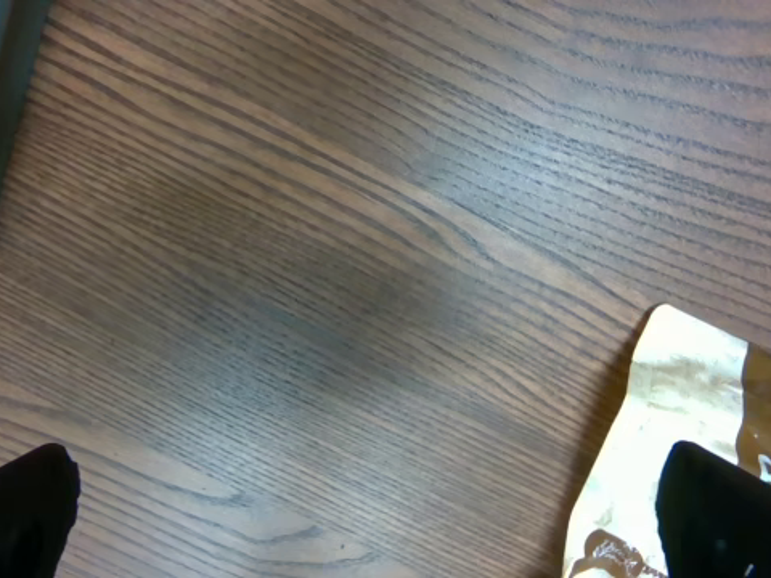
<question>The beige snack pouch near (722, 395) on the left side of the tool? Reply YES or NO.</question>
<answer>NO.</answer>
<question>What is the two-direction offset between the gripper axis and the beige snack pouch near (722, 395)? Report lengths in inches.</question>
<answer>Right by 6.3 inches, then down by 2.6 inches.</answer>
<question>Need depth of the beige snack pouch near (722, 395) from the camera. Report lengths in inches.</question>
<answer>8.8 inches.</answer>
